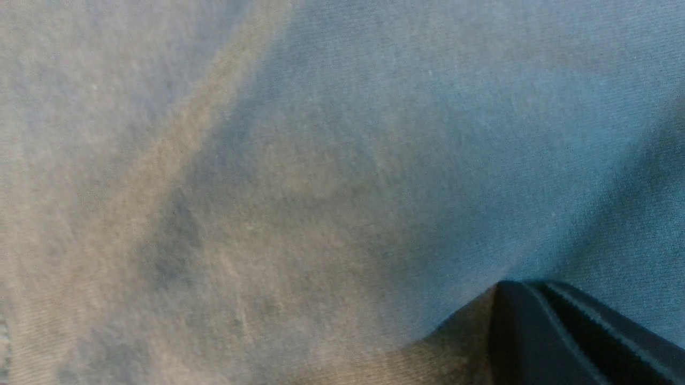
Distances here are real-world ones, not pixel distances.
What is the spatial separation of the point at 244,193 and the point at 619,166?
80mm

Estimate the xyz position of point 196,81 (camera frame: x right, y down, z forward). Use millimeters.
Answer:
(-29, -23, 96)

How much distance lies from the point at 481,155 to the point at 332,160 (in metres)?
0.032

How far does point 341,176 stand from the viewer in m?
0.104

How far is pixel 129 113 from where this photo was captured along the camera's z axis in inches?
3.74

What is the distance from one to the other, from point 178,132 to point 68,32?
2.6 centimetres

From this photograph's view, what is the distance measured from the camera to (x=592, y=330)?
92 millimetres

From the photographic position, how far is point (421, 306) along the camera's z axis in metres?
0.107

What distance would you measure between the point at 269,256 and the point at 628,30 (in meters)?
0.089

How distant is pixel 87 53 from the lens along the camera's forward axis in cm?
9.0

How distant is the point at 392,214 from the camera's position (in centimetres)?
10.5

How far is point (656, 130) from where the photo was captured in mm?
102

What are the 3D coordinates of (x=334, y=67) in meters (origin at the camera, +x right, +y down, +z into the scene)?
(-0.002, -0.027, 0.098)

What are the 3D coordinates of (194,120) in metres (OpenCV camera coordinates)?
(-0.030, -0.016, 0.098)

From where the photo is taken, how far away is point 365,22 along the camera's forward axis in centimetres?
9.7

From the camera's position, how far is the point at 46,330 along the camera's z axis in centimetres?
10.2
